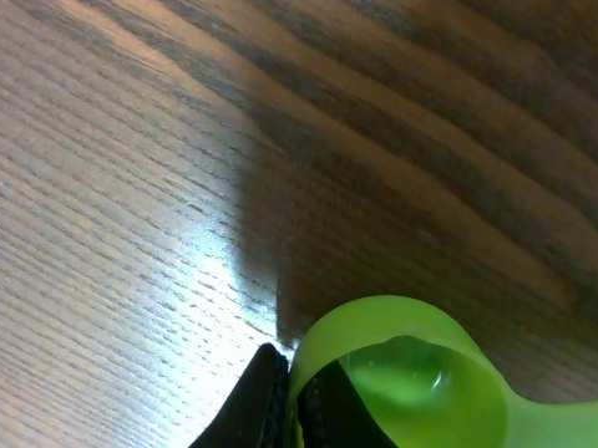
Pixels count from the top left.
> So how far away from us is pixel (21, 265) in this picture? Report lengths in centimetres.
10.6 centimetres
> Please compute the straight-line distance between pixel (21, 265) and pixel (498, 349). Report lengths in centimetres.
12.3 centimetres
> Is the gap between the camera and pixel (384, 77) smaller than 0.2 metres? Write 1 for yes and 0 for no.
1
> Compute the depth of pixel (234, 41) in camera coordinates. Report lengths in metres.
0.083 metres
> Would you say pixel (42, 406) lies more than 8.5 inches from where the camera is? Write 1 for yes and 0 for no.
0
